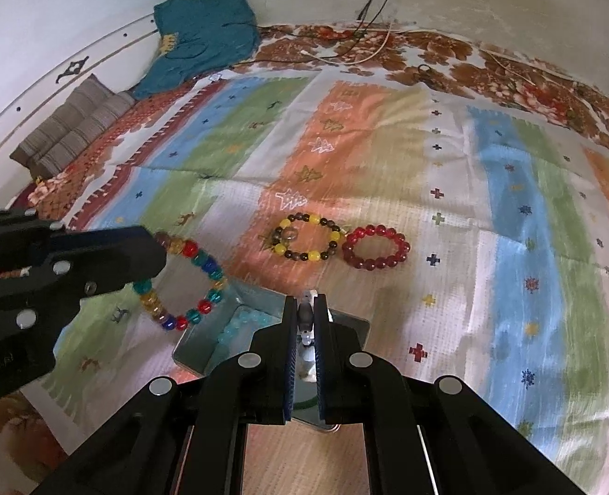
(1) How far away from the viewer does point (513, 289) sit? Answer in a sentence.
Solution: The estimated depth of point (513, 289) from the camera is 26.8 centimetres.
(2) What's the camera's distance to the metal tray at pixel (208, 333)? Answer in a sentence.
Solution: The z-distance from the camera to the metal tray at pixel (208, 333) is 24.6 centimetres.
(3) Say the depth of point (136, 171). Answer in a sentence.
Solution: Point (136, 171) lies at roughly 45.9 centimetres from the camera.
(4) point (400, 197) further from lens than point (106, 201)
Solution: No.
